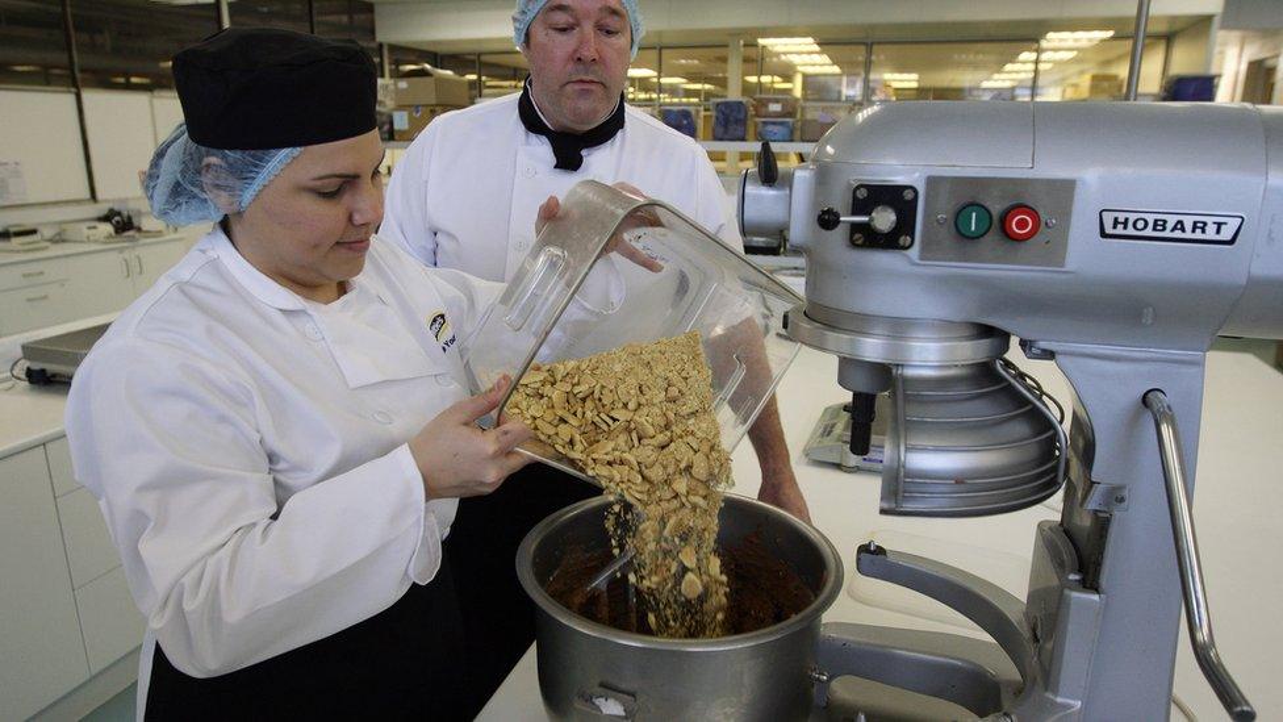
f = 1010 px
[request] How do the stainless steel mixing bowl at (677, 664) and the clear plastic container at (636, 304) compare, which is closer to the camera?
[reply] The stainless steel mixing bowl is closest.
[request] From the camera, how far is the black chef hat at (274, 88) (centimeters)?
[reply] That's 105.0 cm.
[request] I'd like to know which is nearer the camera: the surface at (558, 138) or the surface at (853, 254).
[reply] The surface at (853, 254) is the nearer one.
